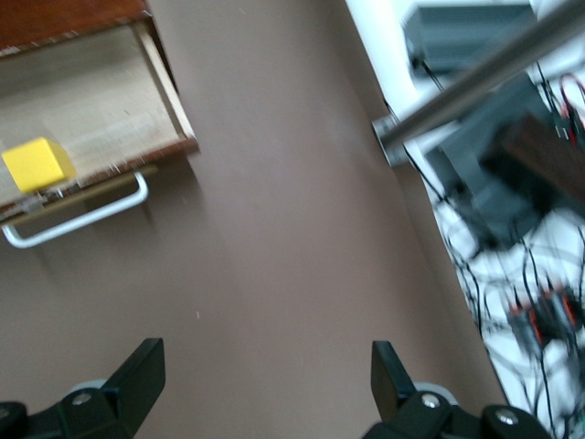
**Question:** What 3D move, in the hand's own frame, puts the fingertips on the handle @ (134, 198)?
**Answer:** left 20.5 centimetres, then up 5.2 centimetres, then forward 32.9 centimetres

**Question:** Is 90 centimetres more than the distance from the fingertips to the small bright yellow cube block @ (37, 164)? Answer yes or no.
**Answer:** yes

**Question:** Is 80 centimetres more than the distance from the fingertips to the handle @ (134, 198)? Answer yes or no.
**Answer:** yes

